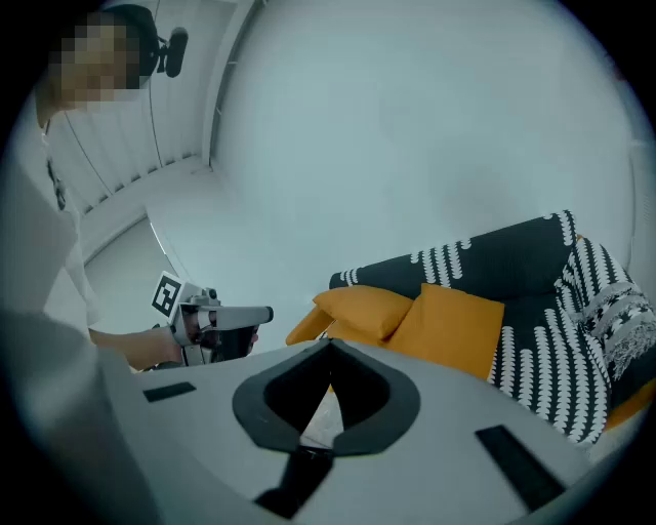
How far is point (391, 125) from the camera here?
1.707ft

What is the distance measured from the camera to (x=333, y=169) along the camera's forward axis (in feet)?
2.698

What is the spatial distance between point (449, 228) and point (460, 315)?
15.66 inches

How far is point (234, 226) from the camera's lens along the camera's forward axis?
168.0 cm

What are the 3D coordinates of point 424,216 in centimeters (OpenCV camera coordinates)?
(45.6, -22.2, 66.2)

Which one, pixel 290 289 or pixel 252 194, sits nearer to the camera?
pixel 252 194

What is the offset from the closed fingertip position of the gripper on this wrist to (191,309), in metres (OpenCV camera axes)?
(-0.195, 0.014, 0.069)

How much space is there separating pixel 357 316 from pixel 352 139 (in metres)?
0.852

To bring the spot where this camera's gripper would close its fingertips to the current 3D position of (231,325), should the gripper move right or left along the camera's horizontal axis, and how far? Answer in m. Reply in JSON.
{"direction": "left", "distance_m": 0.132}

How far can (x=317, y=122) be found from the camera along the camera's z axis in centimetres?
70.0

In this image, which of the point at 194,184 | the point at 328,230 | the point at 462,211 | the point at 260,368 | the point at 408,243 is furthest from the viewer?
the point at 194,184

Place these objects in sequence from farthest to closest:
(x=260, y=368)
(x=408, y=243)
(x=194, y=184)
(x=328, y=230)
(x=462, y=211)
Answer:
(x=194, y=184)
(x=328, y=230)
(x=408, y=243)
(x=462, y=211)
(x=260, y=368)

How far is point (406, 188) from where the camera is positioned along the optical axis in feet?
2.118

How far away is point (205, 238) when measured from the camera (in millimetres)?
1489

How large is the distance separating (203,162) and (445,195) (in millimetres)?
2569

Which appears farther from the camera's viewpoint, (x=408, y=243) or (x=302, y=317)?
(x=302, y=317)

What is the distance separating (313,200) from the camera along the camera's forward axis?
3.428ft

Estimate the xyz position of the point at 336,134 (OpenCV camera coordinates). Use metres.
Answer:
(0.035, -0.685, 0.688)

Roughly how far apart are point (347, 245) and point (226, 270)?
140.5 cm

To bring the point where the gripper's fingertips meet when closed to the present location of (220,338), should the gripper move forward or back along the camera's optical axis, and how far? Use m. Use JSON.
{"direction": "forward", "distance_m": 0.101}

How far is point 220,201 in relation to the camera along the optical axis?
64.43 inches

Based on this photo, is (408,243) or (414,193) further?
(408,243)

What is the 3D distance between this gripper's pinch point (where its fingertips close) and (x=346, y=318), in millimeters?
611

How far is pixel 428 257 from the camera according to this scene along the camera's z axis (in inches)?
27.54

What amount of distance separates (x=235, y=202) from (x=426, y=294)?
2.180 m

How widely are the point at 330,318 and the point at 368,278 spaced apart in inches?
19.55

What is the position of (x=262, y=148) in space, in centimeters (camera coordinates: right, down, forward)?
(-55.2, -94.5, 104.3)
